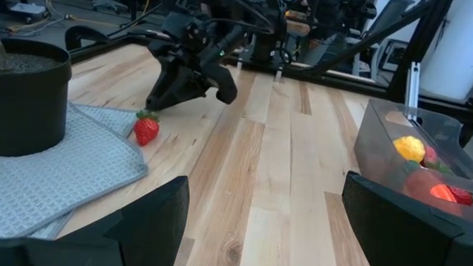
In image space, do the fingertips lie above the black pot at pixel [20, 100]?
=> no
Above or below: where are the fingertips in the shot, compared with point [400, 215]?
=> above
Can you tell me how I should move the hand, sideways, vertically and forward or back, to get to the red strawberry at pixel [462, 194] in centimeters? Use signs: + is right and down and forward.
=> (+21.7, +9.0, +13.8)
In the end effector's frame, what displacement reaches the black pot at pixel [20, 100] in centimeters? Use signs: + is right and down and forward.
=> (-22.6, -0.3, +15.8)
